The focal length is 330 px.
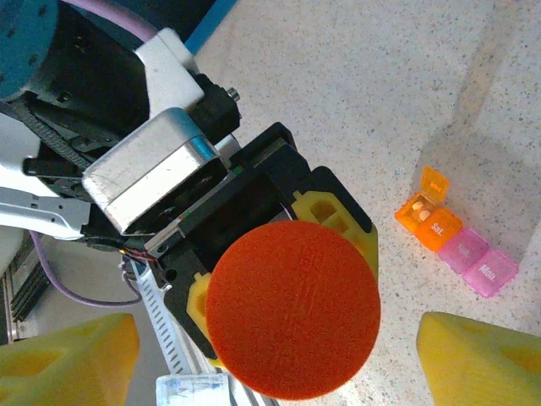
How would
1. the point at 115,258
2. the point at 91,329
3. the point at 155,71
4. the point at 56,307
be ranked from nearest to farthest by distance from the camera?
the point at 91,329 → the point at 155,71 → the point at 115,258 → the point at 56,307

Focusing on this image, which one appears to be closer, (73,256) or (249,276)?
(249,276)

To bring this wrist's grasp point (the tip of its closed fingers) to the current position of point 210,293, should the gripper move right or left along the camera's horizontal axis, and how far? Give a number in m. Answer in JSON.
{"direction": "left", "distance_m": 0.019}

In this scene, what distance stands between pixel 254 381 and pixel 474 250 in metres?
0.287

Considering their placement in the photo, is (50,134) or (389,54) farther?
(389,54)

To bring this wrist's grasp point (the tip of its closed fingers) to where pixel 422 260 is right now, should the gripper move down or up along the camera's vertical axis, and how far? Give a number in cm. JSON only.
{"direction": "down", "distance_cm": 2.3}

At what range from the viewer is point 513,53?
34.3 centimetres

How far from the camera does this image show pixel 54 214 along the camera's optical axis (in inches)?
16.18

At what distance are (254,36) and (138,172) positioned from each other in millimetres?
540

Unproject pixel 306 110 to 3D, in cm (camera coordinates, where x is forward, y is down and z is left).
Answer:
(47.1, -13.7, -4.9)

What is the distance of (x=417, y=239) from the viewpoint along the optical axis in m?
0.354

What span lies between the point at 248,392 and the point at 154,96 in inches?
15.85

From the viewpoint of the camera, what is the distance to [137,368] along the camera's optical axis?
0.544m

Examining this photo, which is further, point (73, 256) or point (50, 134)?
point (73, 256)

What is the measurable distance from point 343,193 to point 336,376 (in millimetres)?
89

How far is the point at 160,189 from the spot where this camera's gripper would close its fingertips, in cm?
5.5

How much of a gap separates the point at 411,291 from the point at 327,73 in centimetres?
30.9

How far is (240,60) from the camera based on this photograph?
0.572m

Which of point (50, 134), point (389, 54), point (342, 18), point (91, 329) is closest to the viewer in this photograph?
point (91, 329)

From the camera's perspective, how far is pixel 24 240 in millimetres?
817

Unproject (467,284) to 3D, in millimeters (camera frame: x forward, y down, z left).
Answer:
(319, 76, -191)

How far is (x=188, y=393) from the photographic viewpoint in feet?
1.414

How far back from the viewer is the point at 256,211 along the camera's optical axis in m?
0.183

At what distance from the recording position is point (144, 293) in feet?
1.867

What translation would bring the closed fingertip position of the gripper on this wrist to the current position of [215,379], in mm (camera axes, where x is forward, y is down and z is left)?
(338, 192, 76)

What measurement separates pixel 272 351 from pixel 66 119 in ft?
0.514

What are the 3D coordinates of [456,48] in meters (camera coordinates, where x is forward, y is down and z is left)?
(0.375, -0.181, -0.211)
